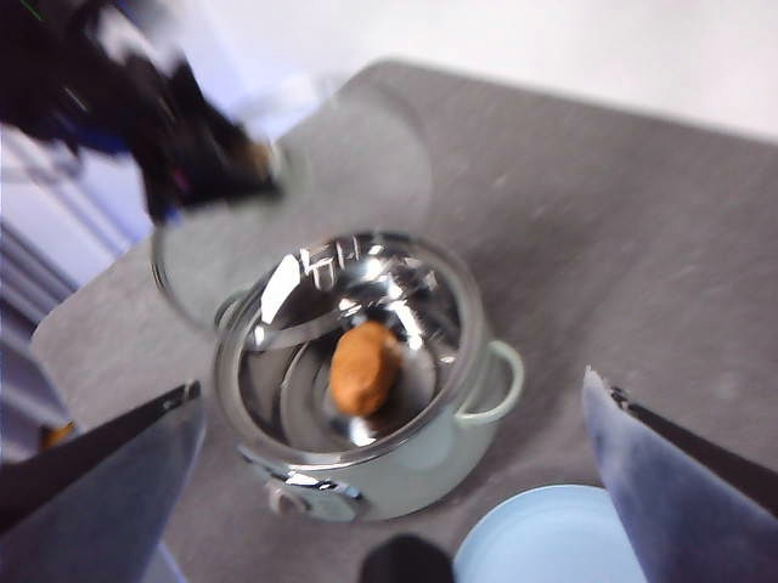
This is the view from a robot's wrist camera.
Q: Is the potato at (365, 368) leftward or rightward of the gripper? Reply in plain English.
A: In this image, the potato at (365, 368) sits on the gripper's left.
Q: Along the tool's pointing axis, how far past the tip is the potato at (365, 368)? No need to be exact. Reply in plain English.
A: Depth-wise, along the approach, the potato at (365, 368) lies in front of the fingers by 30 cm.
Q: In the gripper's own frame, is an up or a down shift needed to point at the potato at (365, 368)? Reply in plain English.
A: In the gripper's own frame, the vertical direction toward the potato at (365, 368) is down.
